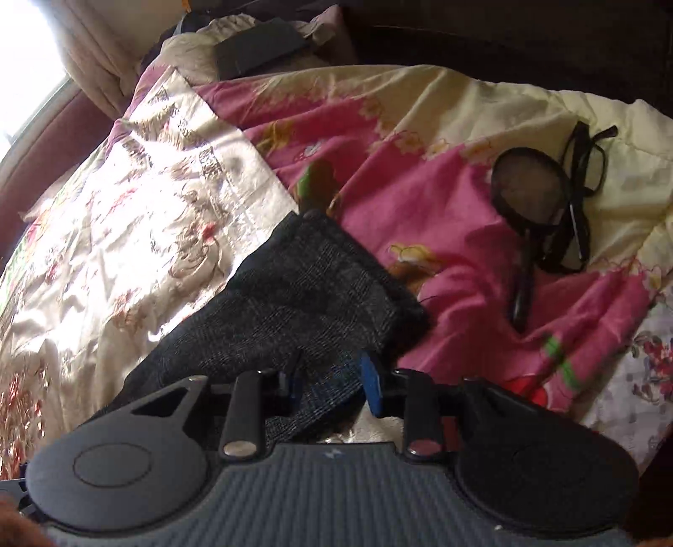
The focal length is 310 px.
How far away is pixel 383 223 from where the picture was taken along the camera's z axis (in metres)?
0.20

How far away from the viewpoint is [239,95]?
35.6cm

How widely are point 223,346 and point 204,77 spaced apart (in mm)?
491

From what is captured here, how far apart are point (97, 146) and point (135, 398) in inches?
81.80

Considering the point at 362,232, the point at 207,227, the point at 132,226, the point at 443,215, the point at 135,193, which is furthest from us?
the point at 135,193

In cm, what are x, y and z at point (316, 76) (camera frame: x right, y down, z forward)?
(-1.7, -23.5, 30.1)

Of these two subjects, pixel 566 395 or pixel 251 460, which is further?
pixel 566 395

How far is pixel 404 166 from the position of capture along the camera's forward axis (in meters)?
0.23

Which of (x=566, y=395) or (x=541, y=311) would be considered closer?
(x=566, y=395)

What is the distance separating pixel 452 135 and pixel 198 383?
234 mm

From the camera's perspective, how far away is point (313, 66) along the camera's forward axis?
1.302ft

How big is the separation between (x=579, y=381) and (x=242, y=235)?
281 mm

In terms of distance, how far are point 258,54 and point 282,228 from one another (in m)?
0.39

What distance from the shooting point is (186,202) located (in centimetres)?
33.6

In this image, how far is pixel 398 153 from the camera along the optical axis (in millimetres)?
229

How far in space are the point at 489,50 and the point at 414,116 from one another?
0.570 ft

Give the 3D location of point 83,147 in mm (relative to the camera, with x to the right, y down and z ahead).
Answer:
(-1616, -880, 1414)

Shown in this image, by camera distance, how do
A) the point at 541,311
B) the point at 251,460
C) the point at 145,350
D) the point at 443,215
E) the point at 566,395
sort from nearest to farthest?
the point at 251,460 < the point at 566,395 < the point at 541,311 < the point at 443,215 < the point at 145,350

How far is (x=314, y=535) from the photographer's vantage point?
0.03m

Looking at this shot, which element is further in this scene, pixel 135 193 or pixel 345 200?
pixel 135 193

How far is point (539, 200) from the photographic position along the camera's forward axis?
16.4 cm

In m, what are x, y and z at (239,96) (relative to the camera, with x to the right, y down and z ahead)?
(-0.124, -0.251, 0.356)

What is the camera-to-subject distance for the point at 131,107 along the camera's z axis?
0.58m
